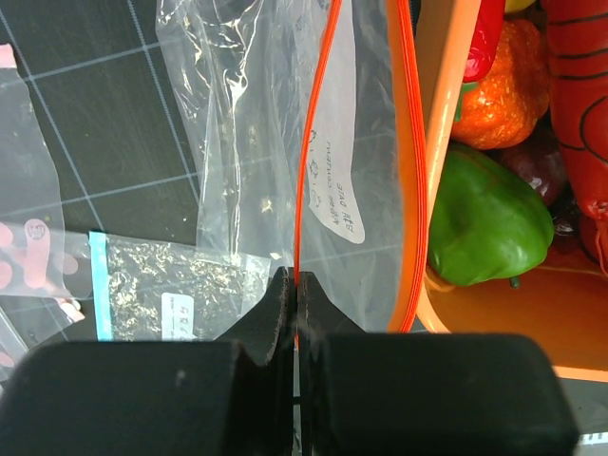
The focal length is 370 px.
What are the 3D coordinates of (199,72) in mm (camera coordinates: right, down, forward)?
(-86, -129, 303)

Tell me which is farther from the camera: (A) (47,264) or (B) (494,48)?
(A) (47,264)

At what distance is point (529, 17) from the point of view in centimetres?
22.1

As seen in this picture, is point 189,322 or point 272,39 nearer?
point 272,39

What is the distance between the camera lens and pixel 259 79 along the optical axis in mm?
303

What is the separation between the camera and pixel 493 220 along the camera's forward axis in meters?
0.207

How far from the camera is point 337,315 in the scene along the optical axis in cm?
9.4

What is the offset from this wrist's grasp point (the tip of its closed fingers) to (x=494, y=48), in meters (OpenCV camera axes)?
(0.103, -0.113, 0.044)

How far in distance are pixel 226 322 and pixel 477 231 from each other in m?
0.285

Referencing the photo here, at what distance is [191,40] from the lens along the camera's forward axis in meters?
0.293

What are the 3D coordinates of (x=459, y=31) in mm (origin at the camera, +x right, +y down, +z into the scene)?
(58, -74, 138)

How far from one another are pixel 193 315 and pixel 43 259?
0.157m

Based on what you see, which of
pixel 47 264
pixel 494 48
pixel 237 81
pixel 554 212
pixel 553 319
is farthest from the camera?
pixel 47 264

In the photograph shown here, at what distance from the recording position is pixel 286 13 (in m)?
0.279

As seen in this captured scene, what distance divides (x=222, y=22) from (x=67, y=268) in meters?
0.278

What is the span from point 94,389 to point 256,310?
0.068m

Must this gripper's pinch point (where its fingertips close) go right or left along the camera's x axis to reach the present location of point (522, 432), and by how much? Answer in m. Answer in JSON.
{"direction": "right", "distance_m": 0.021}

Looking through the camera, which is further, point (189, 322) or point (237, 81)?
point (189, 322)

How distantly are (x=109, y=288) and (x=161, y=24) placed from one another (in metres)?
0.262

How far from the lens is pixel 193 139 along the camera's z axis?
0.326m

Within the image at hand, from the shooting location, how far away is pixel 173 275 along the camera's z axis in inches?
15.12

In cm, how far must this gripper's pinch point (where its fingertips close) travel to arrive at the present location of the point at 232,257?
23.4

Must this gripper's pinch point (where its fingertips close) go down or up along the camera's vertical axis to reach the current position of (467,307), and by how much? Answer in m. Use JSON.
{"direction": "down", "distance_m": 0.029}

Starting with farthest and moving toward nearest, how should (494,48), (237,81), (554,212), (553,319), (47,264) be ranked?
(47,264) > (237,81) > (554,212) > (553,319) > (494,48)

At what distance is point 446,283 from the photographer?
0.796 ft

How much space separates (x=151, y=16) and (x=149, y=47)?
0.022 m

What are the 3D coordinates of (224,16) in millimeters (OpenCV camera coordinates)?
(-62, -165, 285)
